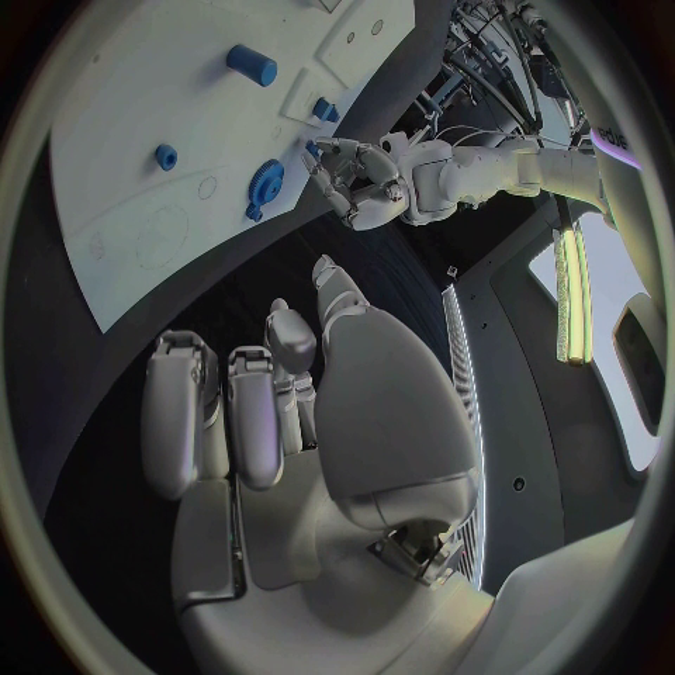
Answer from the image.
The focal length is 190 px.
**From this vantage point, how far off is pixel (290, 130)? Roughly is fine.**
0.19 m

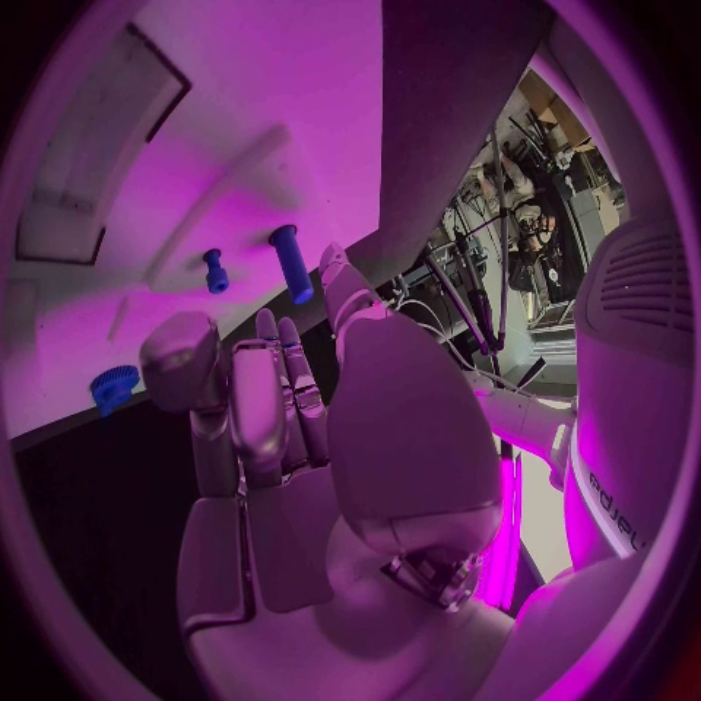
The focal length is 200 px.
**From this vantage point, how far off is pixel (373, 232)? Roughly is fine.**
0.23 m

